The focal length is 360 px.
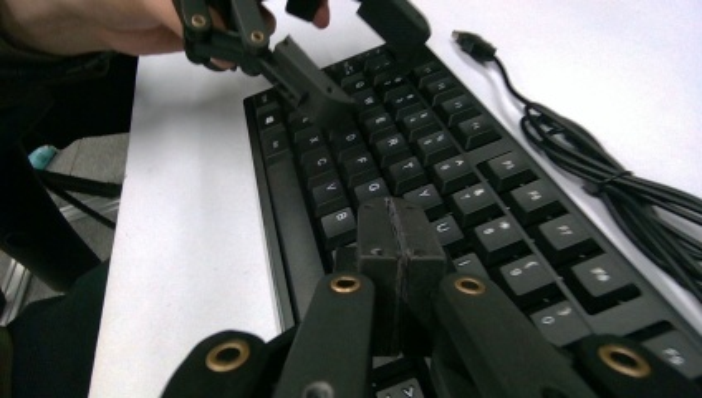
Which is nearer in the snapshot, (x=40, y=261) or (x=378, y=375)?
(x=378, y=375)

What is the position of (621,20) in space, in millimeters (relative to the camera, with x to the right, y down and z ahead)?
(182, -120, 241)

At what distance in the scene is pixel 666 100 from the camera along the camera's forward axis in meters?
0.192

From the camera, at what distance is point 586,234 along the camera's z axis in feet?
0.434

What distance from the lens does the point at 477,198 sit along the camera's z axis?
0.153 metres

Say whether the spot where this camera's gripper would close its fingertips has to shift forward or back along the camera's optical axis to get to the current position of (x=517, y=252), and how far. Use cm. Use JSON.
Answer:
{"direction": "forward", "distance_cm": 2.6}

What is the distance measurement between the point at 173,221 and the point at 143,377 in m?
0.085

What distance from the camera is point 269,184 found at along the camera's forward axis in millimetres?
191

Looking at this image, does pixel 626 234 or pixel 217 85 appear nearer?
pixel 626 234

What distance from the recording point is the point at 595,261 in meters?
0.126

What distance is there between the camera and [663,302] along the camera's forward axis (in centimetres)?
11.7

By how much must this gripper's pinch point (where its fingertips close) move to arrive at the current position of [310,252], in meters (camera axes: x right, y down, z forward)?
(-0.026, 0.017, 0.045)

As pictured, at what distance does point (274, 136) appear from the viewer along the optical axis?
0.211m

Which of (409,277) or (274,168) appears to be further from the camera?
(274,168)

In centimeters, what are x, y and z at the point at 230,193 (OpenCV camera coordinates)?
(-7.1, -0.3, 21.5)

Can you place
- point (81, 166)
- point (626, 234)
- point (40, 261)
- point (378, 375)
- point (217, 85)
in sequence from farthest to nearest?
point (81, 166), point (40, 261), point (217, 85), point (626, 234), point (378, 375)

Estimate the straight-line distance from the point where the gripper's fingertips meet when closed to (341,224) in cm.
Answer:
5.1

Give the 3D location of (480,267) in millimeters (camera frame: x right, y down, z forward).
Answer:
(49, 26, 135)

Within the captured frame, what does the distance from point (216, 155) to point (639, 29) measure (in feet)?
0.946

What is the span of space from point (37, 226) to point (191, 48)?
0.323 metres

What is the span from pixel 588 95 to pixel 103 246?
1250 mm

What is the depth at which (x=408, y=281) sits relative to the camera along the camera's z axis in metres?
0.071

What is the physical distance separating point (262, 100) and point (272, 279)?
0.403 ft

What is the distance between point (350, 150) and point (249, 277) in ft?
0.269

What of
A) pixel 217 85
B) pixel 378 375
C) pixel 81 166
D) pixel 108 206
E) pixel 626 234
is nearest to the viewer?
pixel 378 375

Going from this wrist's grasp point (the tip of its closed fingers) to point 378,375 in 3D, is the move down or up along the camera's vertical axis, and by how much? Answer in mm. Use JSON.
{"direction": "down", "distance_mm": 53}

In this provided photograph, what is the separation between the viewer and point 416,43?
195mm
